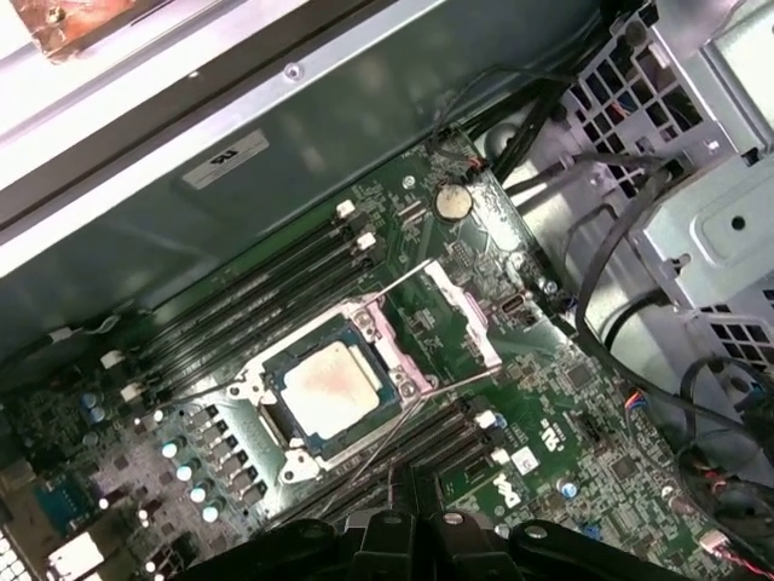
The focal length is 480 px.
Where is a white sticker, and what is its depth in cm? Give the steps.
Pixel: (250, 144)
Edges: (188, 184), (264, 136)
Span in pixels = sqrt((264 - 188)^2 + (184 - 136)^2) = 90 px
True span ≈ 3.0 cm
Distance from the camera = focal length * true span / span in pixels = 480 * 3.0 / 90 = 16.0 cm
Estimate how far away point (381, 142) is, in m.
0.246
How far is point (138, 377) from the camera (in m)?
0.256
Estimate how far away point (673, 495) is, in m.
0.274
